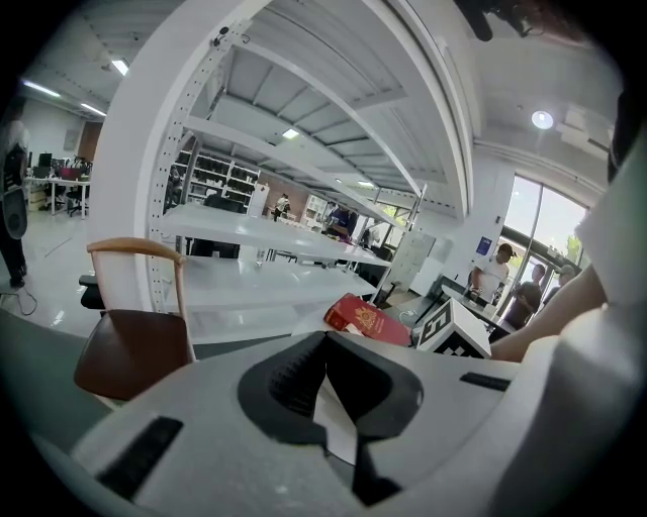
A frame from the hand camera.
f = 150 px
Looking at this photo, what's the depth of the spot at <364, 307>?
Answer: 51.0 cm.
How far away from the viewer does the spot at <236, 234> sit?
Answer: 65.7 cm.
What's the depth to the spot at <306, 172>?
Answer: 70.0 cm.
